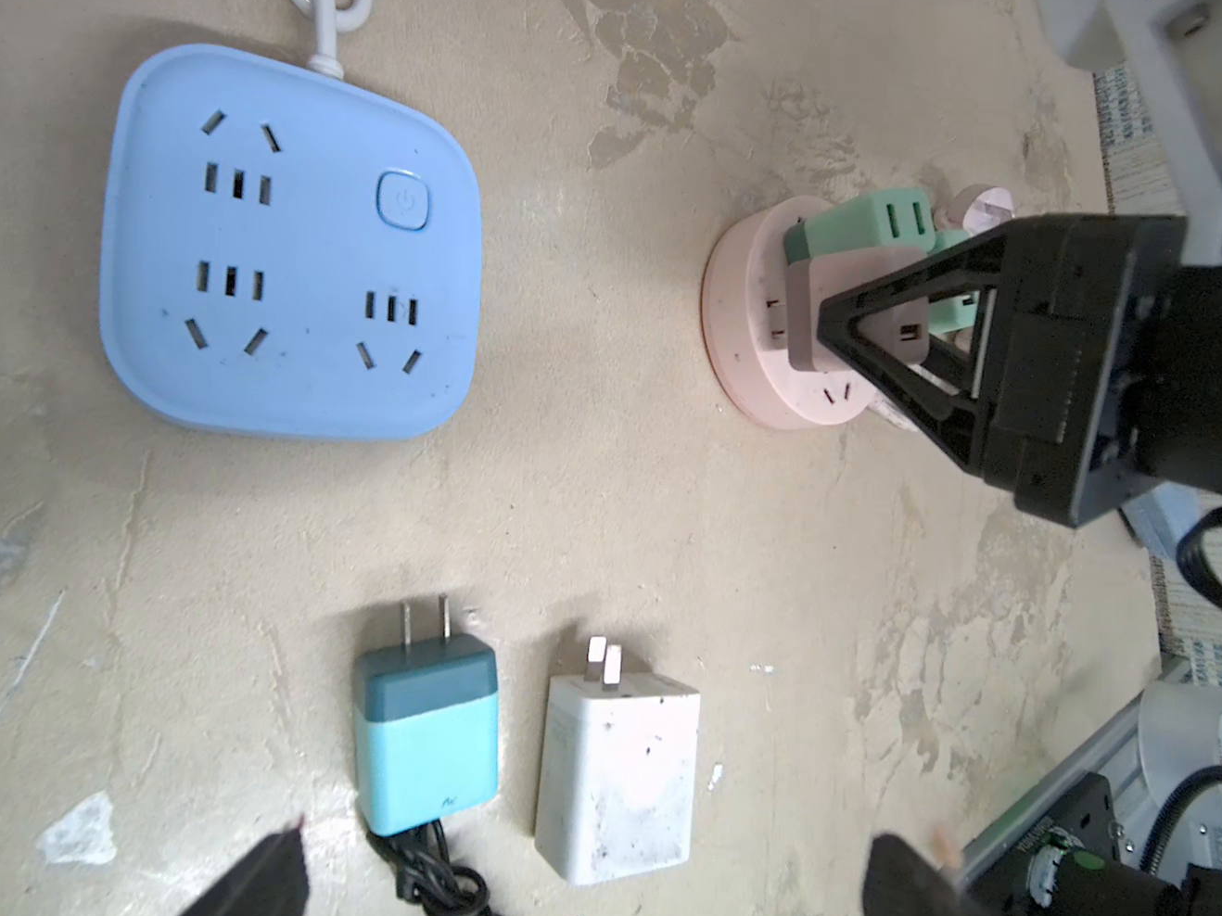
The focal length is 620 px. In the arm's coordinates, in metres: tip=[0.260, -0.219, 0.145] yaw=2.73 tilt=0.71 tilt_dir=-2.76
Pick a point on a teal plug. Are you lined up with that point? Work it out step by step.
Teal plug: pixel (427, 688)
Going straight down, the gripper lands at: (390, 600)
Offset right in the image ≈ 0.006 m
Offset up in the image ≈ -0.020 m
Image right, in the arm's axes = (cos(yaw), sin(yaw)) = (cos(2.73), sin(2.73)) = (-0.916, 0.400)
Image up, in the arm's axes = (-sin(yaw), cos(yaw)) = (-0.400, -0.916)
Move = offset right * image right + offset up * image up = 0.006 * (-0.916, 0.400) + (-0.020) * (-0.400, -0.916) = (0.003, 0.021) m
Target = tip + move = (0.260, -0.219) + (0.003, 0.021) = (0.263, -0.198) m
Distance to move = sqrt(0.003^2 + 0.021^2) = 0.021 m
Lined up (within 0.02 m)? 0.021 >= 0.02, so no
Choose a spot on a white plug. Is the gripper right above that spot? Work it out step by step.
White plug: pixel (618, 745)
Going straight down, the gripper lands at: (390, 600)
Offset right in the image ≈ 0.071 m
Offset up in the image ≈ -0.050 m
Image right, in the arm's axes = (cos(yaw), sin(yaw)) = (cos(2.73), sin(2.73)) = (-0.916, 0.400)
Image up, in the arm's axes = (-sin(yaw), cos(yaw)) = (-0.400, -0.916)
Move = offset right * image right + offset up * image up = 0.071 * (-0.916, 0.400) + (-0.050) * (-0.400, -0.916) = (-0.045, 0.074) m
Target = tip + move = (0.260, -0.219) + (-0.045, 0.074) = (0.215, -0.145) m
Distance to move = sqrt((-0.045)^2 + 0.074^2) = 0.087 m
Lined up (within 0.02 m)? 0.087 >= 0.02, so no
